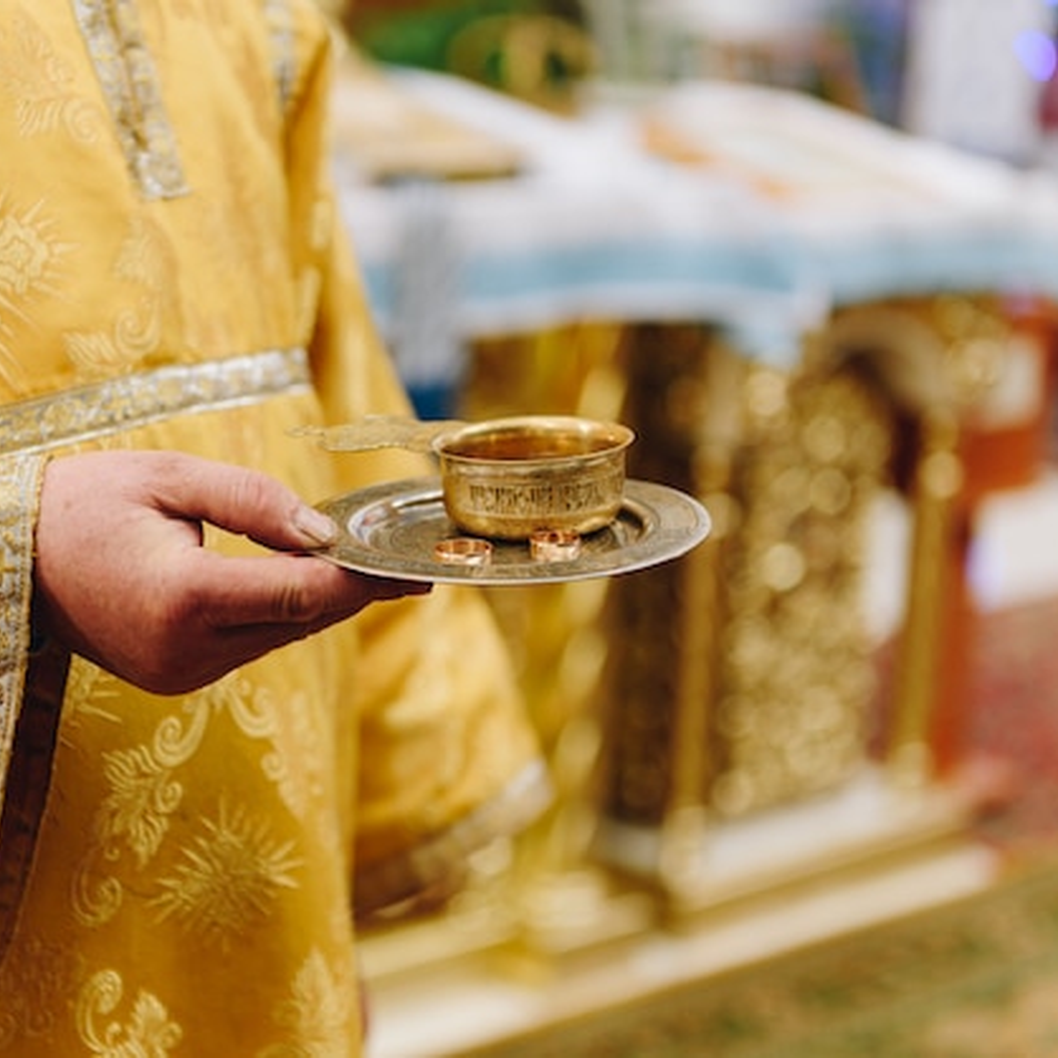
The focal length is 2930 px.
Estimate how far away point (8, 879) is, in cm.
141.2
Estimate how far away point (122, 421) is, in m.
1.45
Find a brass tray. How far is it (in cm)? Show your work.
Pixel: (421, 525)
Opposite edges: (325, 550), (704, 535)
Span in the image = √((704 − 325)² + (550 − 535)²) = 379 px
True span ≈ 16.5 cm
Depth = focal length × true span ÷ span in the image = 2930 × 16.5 ÷ 379 = 127.6 cm
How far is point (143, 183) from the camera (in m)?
1.47
